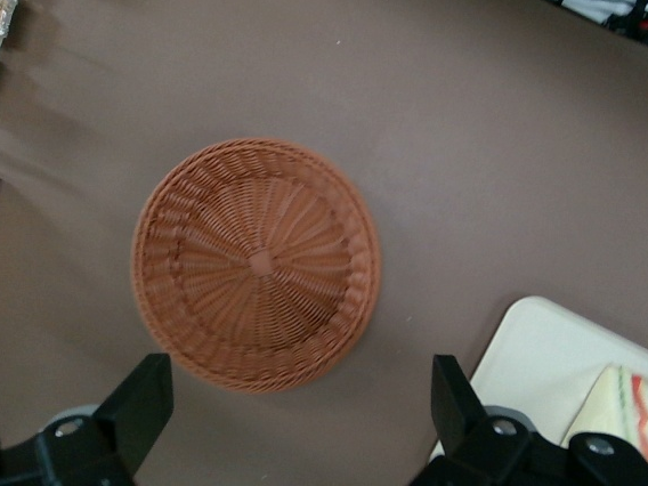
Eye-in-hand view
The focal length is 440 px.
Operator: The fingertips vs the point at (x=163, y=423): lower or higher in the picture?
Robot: Higher.
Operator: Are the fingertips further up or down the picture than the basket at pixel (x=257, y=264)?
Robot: Down.
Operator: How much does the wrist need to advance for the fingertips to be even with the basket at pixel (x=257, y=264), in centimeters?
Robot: 38.1 cm.
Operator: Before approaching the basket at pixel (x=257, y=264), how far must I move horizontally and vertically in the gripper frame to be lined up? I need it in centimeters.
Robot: 8.7 cm left, then 6.9 cm down.
